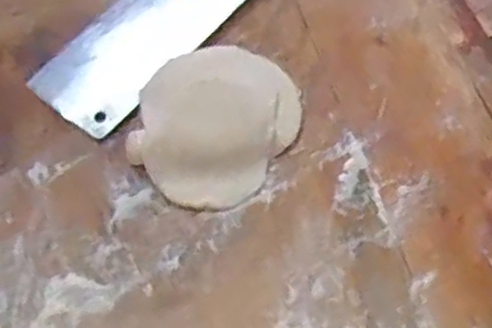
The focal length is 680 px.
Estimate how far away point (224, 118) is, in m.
0.493
